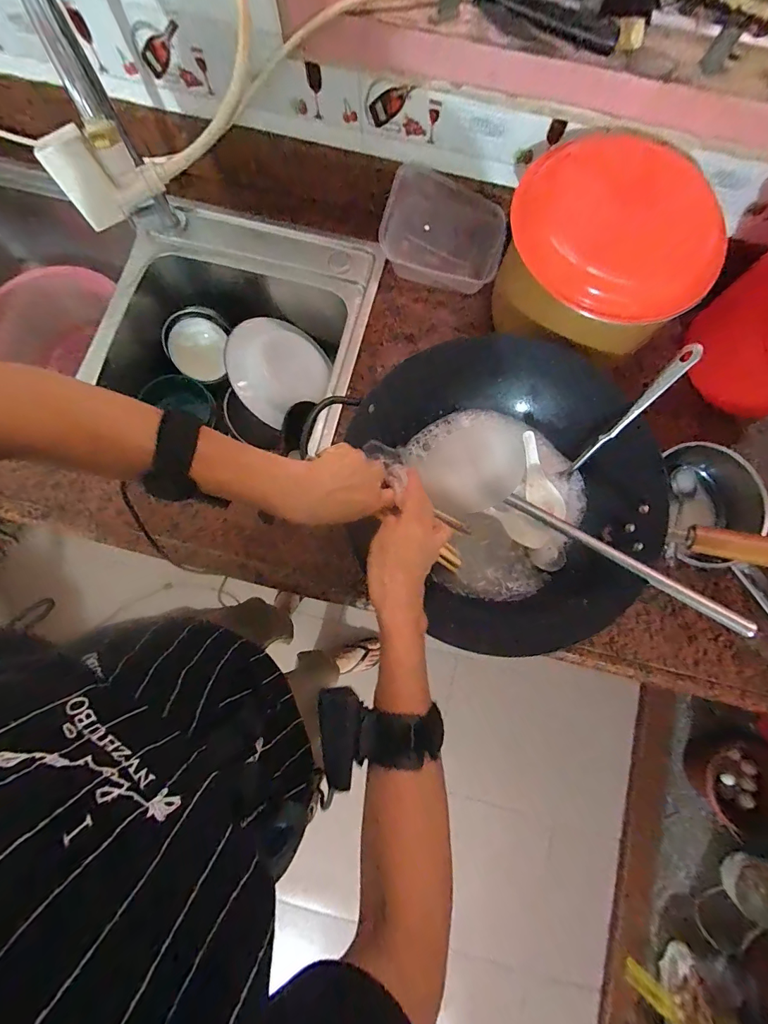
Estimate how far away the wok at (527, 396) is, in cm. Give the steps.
Edges: (456, 338), (588, 639)
Real size: about 39.9 cm
Apparent size = sqrt((588 - 456)^2 + (639 - 338)^2) = 329 px
Focal length: about 390 px
Distance from the camera = focal length * real size / apparent size = 390 * 39.9 / 329 = 47.3 cm
